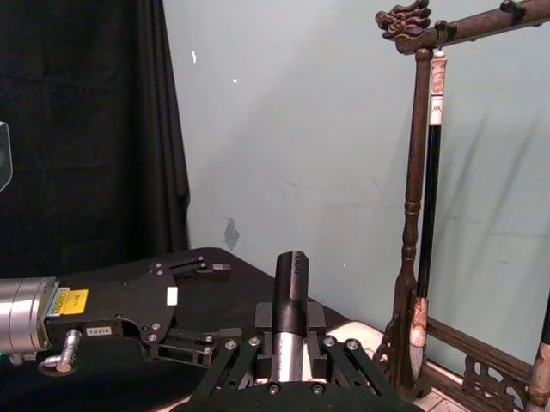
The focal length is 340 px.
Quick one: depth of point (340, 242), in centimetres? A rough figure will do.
50 centimetres.
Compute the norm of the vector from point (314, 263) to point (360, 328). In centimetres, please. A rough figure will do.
13 centimetres.
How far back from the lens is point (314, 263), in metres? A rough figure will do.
0.55 metres.
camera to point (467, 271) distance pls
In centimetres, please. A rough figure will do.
36 centimetres.
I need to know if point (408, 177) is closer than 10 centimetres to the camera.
No.
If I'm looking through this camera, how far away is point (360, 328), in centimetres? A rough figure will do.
46 centimetres.
